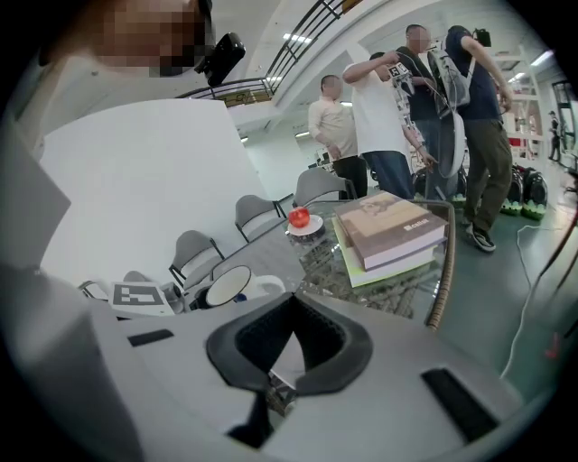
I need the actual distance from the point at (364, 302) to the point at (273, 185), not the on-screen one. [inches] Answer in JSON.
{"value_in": 175.1}
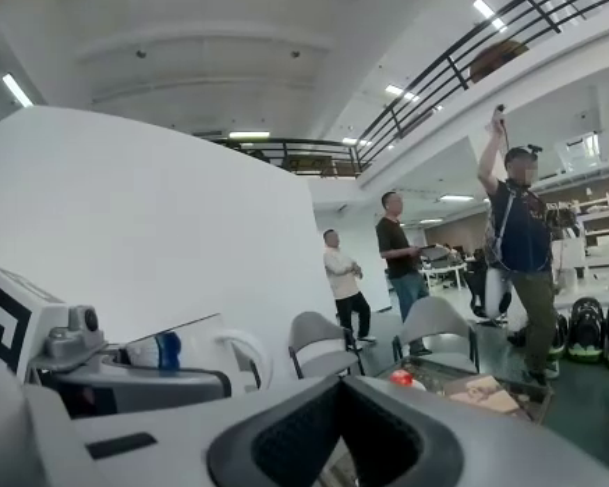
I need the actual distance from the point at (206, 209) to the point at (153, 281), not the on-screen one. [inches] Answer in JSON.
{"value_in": 26.9}
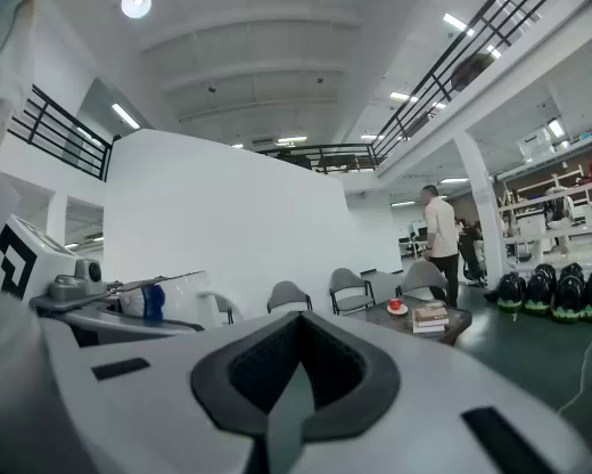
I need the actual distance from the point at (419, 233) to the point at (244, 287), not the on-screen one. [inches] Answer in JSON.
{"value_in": 260.0}
